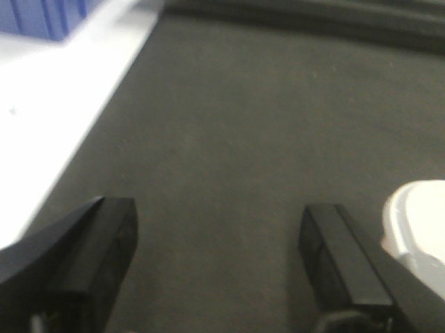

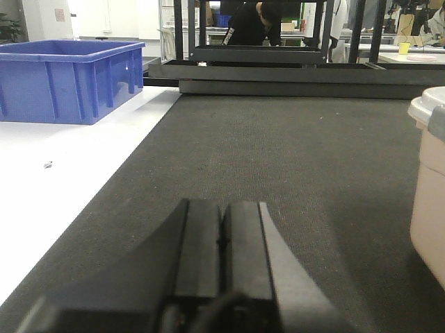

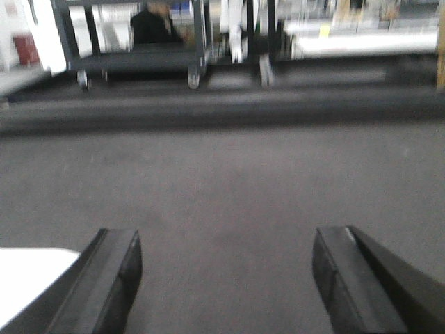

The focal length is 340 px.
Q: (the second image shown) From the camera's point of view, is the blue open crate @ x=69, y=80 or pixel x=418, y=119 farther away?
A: Of pixel x=418, y=119 and the blue open crate @ x=69, y=80, the one farther from the camera is the blue open crate @ x=69, y=80.
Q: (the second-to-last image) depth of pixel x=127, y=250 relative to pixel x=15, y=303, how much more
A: The difference in camera distance, pixel x=127, y=250 minus pixel x=15, y=303, is 0.058 meters.
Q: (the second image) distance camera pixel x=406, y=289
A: The scene depth at pixel x=406, y=289 is 0.295 meters.
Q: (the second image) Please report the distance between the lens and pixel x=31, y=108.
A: The distance from the camera to pixel x=31, y=108 is 0.774 meters.
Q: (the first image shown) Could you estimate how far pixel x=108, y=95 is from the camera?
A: Looking through the camera, pixel x=108, y=95 is about 0.613 meters away.
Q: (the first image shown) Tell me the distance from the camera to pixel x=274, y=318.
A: From the lens, pixel x=274, y=318 is about 0.359 meters away.
